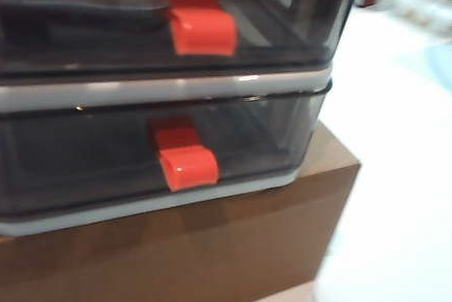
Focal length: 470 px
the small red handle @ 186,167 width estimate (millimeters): 16
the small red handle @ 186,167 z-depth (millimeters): 154
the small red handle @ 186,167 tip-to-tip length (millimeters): 26
